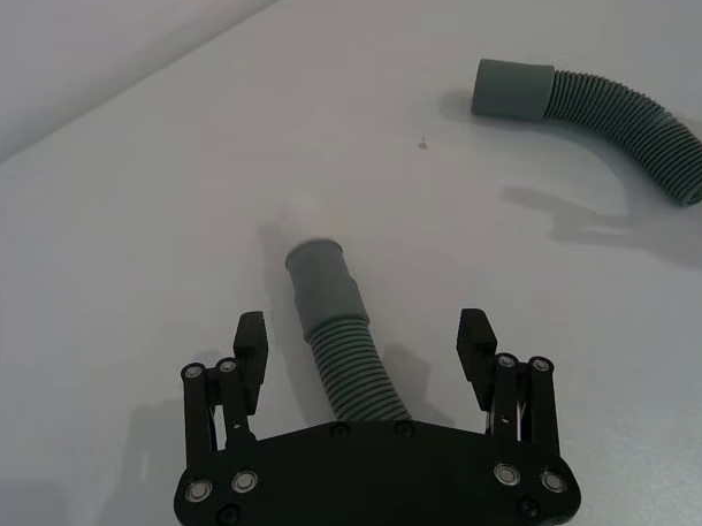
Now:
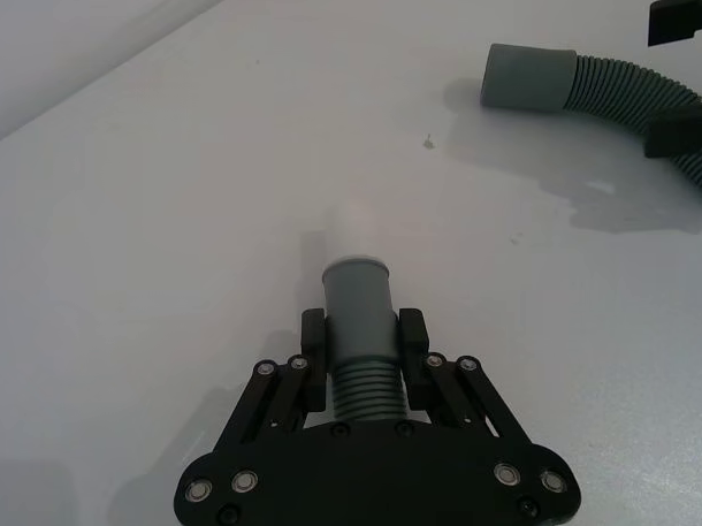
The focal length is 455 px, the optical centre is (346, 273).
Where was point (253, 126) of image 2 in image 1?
[269, 126]
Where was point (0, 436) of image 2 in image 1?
[49, 369]
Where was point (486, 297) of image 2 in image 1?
[465, 275]
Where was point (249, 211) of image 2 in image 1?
[262, 197]
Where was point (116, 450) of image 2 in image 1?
[143, 385]
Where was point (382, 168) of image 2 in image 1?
[380, 165]
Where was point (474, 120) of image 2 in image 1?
[465, 126]
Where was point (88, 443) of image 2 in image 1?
[119, 378]
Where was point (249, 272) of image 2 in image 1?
[259, 246]
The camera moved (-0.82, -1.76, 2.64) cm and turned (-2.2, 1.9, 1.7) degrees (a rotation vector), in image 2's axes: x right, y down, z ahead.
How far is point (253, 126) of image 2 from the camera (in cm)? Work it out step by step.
In image 1: (269, 126)
Lens distortion: small
With the camera's turn undone = (269, 126) rotated by (2.2, -1.9, -1.7) degrees = (248, 108)
Shift in y = 108 − 126 = -18 px
Pixels from centre = 108 − 273 = -165 px
Depth = (focal length × move down − pixels from centre × move ahead) / shift = (455 × (-1.76) − (-165) × 2.64) / (-18) = (-800.8 − (-435.6)) / (-18) = -365.2 / (-18) = 20.3 cm
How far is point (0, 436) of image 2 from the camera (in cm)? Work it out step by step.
In image 1: (49, 369)
Lens distortion: small
With the camera's turn undone = (49, 369) rotated by (2.2, -1.9, -1.7) degrees = (32, 362)
Shift in y = 362 − 436 = -74 px
Pixels from centre = 362 − 273 = 89 px
Depth = (focal length × move down − pixels from centre × move ahead) / shift = (455 × (-1.76) − 89 × 2.64) / (-74) = (-800.8 − 234.96) / (-74) = -1035.76 / (-74) = 14.0 cm
